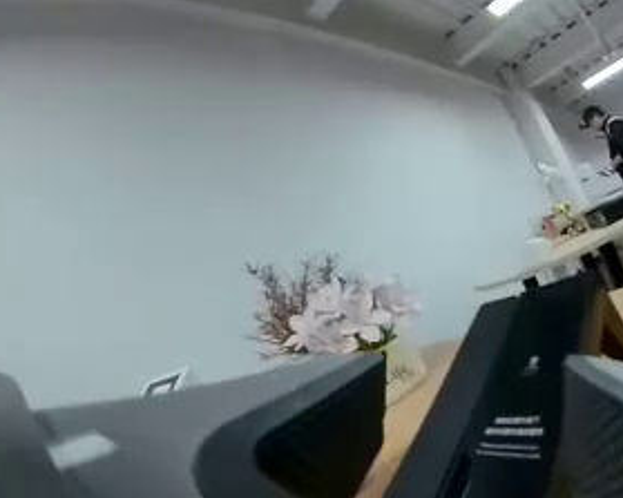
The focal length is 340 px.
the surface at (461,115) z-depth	2.99 m.
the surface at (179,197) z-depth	1.64 m.
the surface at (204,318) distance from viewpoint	1.53 m.
